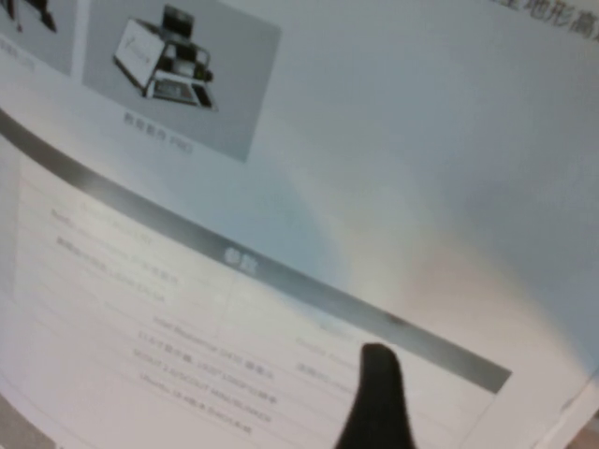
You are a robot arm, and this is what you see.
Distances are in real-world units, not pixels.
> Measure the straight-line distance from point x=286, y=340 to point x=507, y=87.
8.1 cm
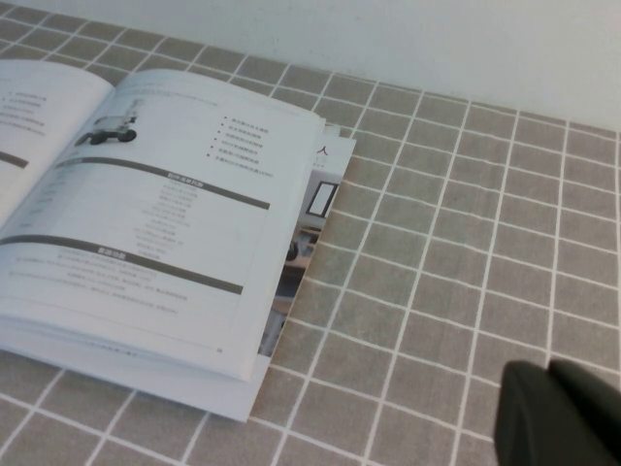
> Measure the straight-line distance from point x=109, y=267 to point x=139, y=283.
2.4 cm
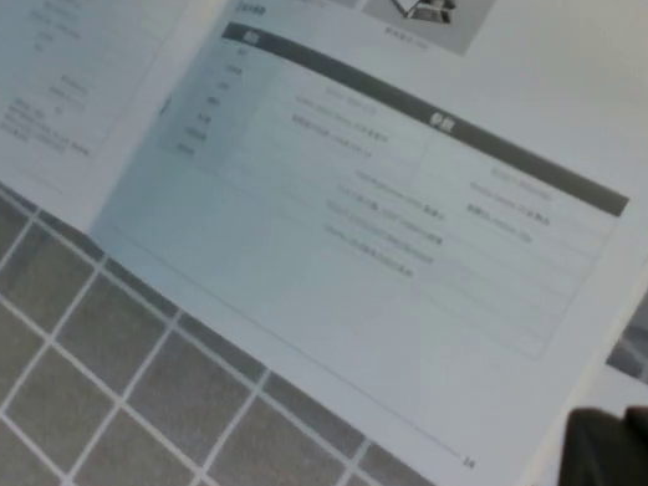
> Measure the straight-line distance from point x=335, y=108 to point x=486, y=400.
12.0 cm
